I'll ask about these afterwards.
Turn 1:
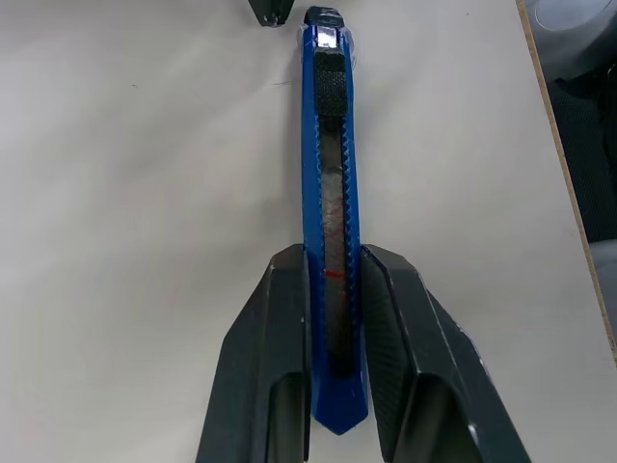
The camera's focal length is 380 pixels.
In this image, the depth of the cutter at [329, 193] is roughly 10 centimetres.
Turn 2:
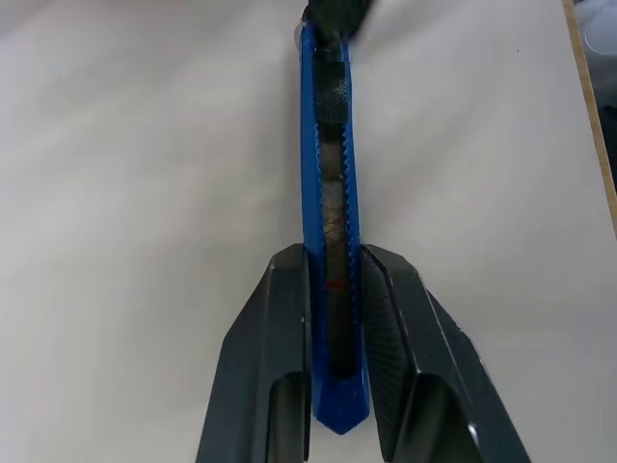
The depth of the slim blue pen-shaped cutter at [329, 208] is 10 centimetres.
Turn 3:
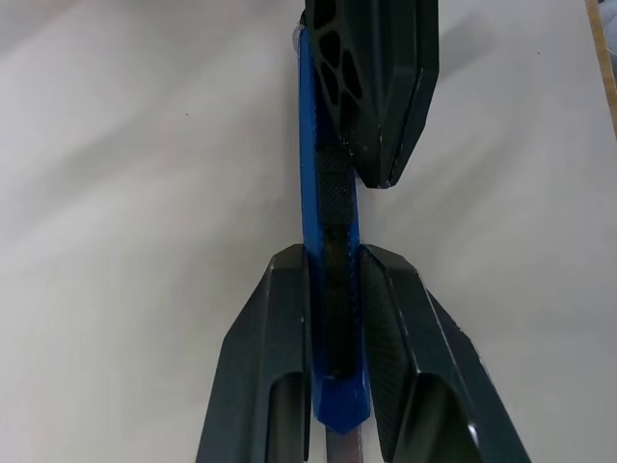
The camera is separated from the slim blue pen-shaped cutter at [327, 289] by 9 centimetres.
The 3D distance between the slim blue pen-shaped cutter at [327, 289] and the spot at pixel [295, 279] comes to 2 centimetres.
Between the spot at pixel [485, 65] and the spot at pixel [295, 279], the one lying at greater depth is the spot at pixel [485, 65].
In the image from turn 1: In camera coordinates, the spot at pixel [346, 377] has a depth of 9 centimetres.
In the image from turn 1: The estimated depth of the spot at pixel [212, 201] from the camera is 11 centimetres.
